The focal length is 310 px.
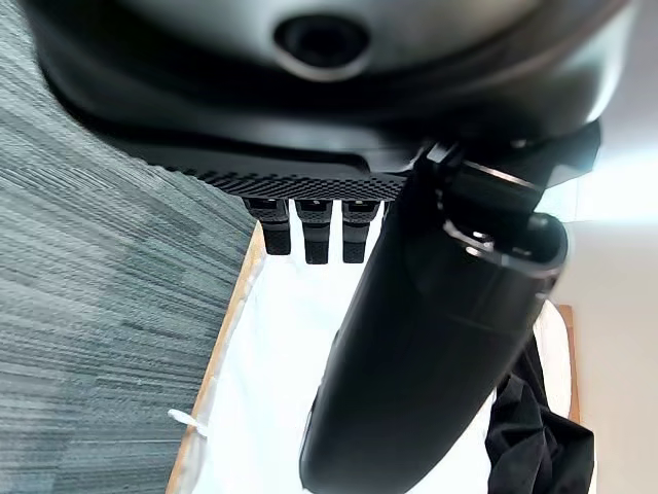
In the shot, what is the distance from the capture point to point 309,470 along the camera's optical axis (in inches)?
3.13

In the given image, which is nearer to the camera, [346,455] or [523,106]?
[523,106]

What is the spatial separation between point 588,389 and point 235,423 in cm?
100.9

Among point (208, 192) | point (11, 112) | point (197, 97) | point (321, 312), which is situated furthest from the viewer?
point (208, 192)

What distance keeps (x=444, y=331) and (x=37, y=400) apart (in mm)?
708

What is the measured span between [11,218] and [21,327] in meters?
0.171

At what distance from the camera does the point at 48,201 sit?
1.700 feet

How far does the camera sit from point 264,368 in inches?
12.22

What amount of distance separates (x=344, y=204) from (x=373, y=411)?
0.094 m

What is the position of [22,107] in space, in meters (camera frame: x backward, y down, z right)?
(-0.488, -0.242, -0.516)

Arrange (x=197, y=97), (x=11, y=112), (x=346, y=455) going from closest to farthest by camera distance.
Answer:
(x=197, y=97) < (x=346, y=455) < (x=11, y=112)

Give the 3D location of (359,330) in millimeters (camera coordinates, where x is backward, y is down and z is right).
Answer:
(-66, 15, 3)

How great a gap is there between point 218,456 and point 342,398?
0.306m

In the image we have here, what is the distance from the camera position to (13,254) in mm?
480

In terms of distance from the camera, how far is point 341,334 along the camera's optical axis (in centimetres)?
7.1

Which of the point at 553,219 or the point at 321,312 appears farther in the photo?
the point at 321,312

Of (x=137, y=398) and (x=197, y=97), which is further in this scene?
(x=137, y=398)

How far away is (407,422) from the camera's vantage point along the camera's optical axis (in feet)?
0.217

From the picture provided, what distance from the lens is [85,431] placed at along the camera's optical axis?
54.8cm

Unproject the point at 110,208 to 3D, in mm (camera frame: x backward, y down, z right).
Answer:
(-596, -96, -447)

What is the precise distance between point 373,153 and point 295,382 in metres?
0.283

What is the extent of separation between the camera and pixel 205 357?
754 mm

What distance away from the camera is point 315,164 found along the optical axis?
0.200 feet
